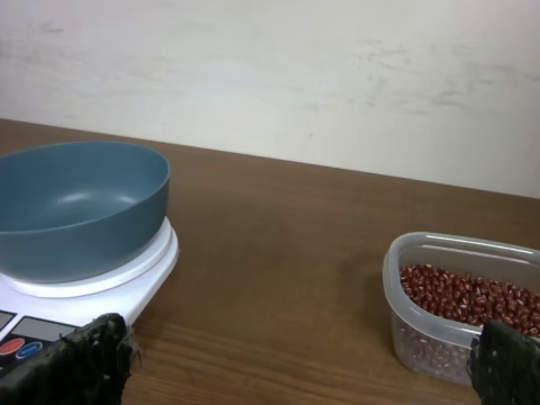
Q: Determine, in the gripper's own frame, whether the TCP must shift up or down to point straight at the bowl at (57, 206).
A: down
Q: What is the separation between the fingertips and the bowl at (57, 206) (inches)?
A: 14.8
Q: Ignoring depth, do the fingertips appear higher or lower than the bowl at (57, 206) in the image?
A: lower
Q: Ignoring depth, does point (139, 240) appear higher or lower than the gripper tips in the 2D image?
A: higher
